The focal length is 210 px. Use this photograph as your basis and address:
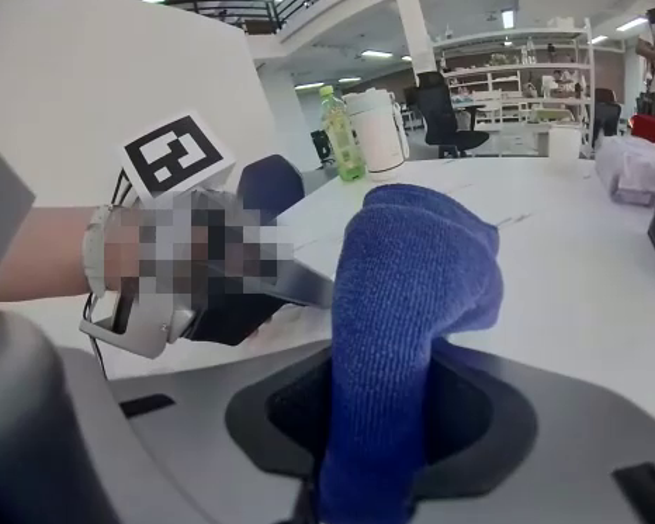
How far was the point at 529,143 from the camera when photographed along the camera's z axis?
1.74 metres

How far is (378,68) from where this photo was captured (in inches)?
171.09

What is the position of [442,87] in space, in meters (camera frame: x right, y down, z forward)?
(1.060, -1.753, 1.485)

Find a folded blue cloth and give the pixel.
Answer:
(398, 328)

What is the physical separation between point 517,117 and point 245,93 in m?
6.49

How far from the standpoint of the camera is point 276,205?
132.6 centimetres

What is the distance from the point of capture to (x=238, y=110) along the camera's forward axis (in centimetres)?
154.8

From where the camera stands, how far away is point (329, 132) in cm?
41.8

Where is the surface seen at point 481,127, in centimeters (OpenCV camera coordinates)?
(177.6, -162.1, 177.9)

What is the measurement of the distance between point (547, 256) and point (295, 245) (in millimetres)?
316

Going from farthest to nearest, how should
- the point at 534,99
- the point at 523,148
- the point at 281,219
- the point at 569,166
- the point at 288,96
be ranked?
1. the point at 288,96
2. the point at 523,148
3. the point at 534,99
4. the point at 281,219
5. the point at 569,166

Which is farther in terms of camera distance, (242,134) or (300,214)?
(242,134)

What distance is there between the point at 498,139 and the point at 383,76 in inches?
175.25

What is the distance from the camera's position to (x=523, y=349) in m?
0.10

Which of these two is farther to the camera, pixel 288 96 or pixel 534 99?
pixel 288 96

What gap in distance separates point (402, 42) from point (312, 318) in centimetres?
625.0

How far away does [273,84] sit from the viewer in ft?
13.52

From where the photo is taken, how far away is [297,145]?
5.05 meters
